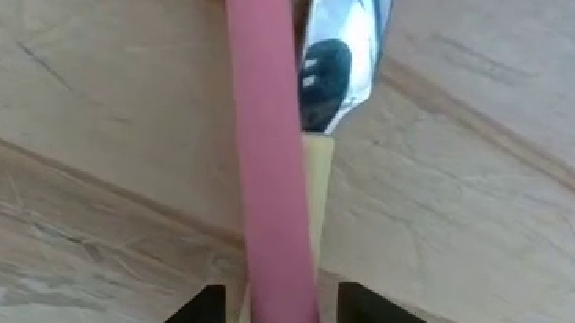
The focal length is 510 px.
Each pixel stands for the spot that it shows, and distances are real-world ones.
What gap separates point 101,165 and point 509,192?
89mm

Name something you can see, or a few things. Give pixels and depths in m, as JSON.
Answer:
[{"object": "knife blade", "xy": [354, 3], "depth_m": 0.094}]

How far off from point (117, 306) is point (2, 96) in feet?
0.16

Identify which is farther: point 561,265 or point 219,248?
point 561,265

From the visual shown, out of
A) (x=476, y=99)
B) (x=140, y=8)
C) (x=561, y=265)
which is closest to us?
(x=140, y=8)

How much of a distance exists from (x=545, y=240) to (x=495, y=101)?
40 mm

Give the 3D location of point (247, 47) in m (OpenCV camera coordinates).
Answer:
(-0.007, -0.020, 0.091)

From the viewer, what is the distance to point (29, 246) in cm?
9.7

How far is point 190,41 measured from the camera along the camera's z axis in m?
0.09

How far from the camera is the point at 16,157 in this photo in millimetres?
91

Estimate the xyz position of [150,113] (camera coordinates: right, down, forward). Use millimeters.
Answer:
(-26, -9, 94)

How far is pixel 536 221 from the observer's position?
0.12 meters

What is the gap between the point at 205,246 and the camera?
0.351ft

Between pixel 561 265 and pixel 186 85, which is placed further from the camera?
pixel 561 265

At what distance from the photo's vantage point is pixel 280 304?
0.325ft

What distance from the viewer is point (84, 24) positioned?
0.284 ft

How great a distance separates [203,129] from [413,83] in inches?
1.66

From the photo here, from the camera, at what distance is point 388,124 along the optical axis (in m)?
0.11
